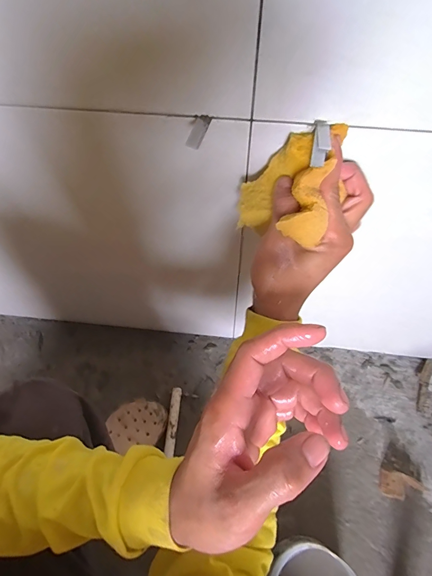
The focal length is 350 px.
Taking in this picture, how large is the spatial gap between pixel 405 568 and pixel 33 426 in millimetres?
711

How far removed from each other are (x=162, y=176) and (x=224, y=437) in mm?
261

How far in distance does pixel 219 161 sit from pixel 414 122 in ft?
0.52

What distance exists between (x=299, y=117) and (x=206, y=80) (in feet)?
0.25

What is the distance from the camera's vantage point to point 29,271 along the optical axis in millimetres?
715

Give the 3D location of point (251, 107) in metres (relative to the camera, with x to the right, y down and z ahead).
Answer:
(0.027, -0.138, 0.270)

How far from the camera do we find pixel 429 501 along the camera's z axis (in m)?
0.68

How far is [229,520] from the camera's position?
175 mm

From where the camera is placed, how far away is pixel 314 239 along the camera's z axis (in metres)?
0.28

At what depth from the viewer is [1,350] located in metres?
0.83

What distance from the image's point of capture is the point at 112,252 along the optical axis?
1.855 ft

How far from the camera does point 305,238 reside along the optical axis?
272 mm

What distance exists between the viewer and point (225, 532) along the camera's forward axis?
17.6 cm

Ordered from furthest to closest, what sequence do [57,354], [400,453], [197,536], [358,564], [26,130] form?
[57,354] → [400,453] → [358,564] → [26,130] → [197,536]

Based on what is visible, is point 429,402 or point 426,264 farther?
point 429,402

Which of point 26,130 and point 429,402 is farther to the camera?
point 429,402

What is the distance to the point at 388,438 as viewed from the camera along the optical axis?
725 millimetres

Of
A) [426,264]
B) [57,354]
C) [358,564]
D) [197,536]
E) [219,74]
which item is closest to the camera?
[197,536]

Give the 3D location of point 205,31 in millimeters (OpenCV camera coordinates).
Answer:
(-7, -165, 227)

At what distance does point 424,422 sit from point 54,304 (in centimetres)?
85.3

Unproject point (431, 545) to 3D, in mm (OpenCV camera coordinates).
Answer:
(400, 478, 655)

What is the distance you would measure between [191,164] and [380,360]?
68.2 centimetres

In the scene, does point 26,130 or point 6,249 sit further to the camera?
point 6,249
